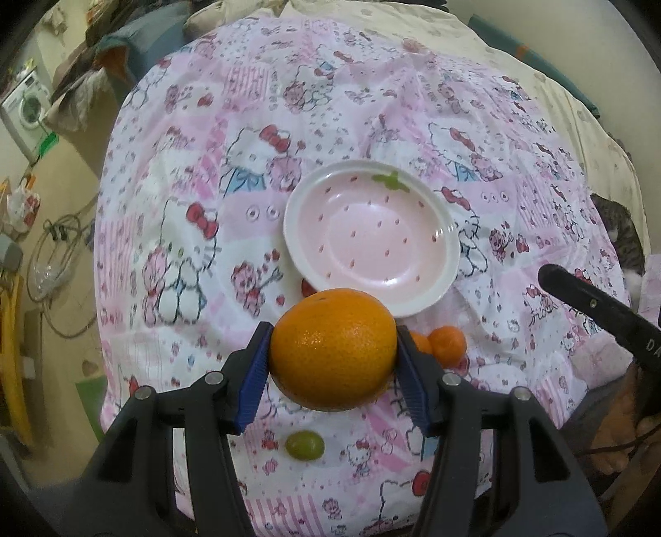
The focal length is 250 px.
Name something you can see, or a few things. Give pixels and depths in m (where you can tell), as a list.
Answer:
- pink cartoon-print tablecloth (198, 215): 0.244 m
- cat (624, 231)
- pink strawberry plate (372, 236): 0.289 m
- green grape (305, 445): 0.169 m
- mandarin (448, 346): 0.214 m

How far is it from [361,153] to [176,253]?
0.844 ft

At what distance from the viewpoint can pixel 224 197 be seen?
0.266m

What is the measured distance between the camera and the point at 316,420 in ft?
0.649

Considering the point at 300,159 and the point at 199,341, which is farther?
the point at 300,159

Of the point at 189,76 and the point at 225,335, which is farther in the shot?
the point at 189,76

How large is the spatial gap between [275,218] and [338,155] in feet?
0.409

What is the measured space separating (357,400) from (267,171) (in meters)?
0.274

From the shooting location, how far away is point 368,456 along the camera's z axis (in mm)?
184

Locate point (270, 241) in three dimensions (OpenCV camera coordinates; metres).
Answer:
(-0.063, -0.024, 0.255)

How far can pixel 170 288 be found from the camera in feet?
0.675

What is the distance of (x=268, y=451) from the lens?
0.577 feet

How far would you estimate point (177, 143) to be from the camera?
27.3cm

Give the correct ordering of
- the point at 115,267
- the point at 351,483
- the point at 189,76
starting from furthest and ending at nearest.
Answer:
1. the point at 189,76
2. the point at 115,267
3. the point at 351,483

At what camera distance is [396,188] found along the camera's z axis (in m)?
0.311

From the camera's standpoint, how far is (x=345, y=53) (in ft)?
1.473

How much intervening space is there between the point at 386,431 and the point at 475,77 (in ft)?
2.823

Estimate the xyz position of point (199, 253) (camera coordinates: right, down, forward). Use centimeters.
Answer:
(-12.9, -1.2, 22.4)
